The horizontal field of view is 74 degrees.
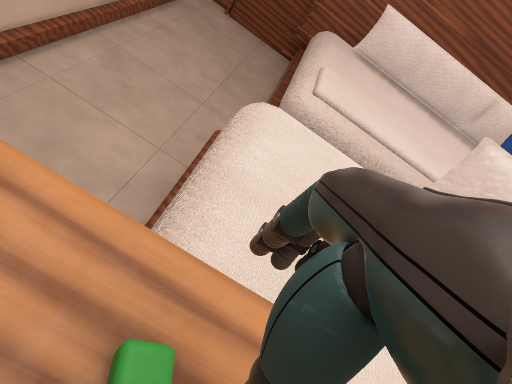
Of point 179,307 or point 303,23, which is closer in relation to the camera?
point 179,307

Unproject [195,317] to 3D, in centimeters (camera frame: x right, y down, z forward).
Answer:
(-5.3, 11.1, 30.0)

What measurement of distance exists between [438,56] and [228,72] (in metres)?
1.438

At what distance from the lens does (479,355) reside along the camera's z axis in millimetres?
51

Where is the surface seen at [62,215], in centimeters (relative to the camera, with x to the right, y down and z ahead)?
(-16.7, 2.0, 29.4)

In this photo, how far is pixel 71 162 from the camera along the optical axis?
1265 millimetres

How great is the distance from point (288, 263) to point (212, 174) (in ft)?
2.158

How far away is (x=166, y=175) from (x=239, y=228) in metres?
0.832

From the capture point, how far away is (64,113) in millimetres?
1393

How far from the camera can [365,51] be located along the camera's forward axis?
2.403 m

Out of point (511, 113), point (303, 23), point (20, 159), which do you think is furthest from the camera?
point (303, 23)

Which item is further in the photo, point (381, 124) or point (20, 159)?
point (381, 124)

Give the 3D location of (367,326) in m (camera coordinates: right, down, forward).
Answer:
(0.027, 0.033, 0.082)

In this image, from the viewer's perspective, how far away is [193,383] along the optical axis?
265mm

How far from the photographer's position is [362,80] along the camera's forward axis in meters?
2.144

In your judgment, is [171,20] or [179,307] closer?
[179,307]

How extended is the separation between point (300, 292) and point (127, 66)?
1993mm

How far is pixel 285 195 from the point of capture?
0.905 metres

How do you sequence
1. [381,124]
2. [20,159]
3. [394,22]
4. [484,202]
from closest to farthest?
1. [484,202]
2. [20,159]
3. [381,124]
4. [394,22]

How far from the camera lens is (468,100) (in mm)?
2398

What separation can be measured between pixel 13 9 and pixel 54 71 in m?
0.257

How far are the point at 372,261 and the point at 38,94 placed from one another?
164.4 centimetres

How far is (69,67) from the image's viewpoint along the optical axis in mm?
1578
